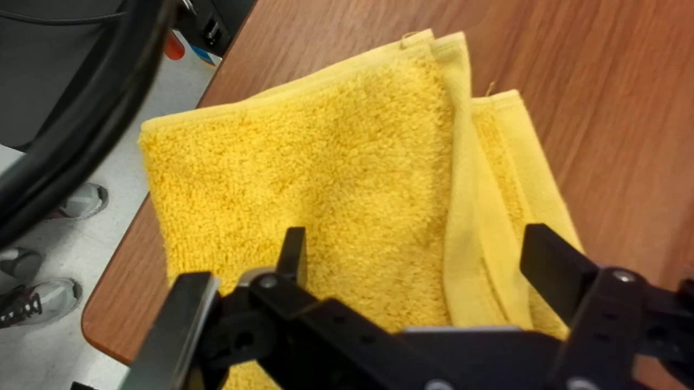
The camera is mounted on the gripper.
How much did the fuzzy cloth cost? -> Can't tell from the photo
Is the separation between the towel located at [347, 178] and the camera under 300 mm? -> Yes
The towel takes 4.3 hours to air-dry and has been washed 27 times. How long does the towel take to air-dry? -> The towel takes 4.3 hours to air-dry.
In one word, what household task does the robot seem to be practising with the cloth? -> Folding
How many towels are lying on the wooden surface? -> Just one
